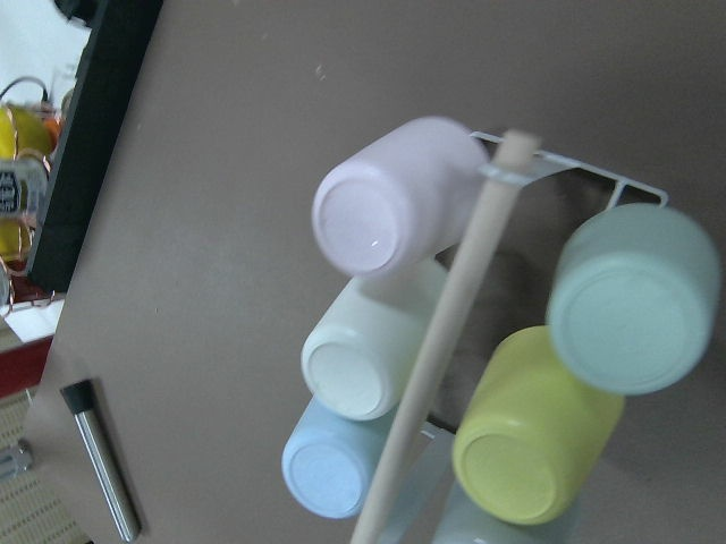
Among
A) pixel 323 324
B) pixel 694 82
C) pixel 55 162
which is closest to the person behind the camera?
pixel 323 324

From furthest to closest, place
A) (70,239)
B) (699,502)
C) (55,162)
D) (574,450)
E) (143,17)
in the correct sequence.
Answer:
(70,239), (55,162), (143,17), (699,502), (574,450)

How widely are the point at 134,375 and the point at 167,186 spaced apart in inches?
8.64

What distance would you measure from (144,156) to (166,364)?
217mm

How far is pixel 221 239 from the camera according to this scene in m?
0.501

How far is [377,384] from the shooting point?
0.253m

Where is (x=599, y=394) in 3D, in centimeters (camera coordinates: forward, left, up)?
(22.9, -10.2, -5.2)

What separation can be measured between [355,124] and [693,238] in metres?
0.272

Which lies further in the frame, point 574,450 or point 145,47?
point 145,47

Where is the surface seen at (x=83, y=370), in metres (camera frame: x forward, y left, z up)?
(0.628, 0.334, -0.113)

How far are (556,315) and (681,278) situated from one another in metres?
0.046

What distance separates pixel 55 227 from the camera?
1.884 ft

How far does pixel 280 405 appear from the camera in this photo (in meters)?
0.499

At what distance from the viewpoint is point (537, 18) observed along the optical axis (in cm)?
34.8

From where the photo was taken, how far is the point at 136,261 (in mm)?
559

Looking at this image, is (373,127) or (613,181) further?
(373,127)

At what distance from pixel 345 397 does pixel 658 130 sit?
25.1 centimetres

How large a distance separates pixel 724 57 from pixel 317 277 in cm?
32.1

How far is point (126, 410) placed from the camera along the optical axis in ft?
1.980

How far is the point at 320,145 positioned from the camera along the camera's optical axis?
1.437 ft

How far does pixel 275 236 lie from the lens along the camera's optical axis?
1.550 ft

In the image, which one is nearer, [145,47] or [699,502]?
[699,502]

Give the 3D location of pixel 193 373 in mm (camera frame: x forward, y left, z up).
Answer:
(545, 176, -102)
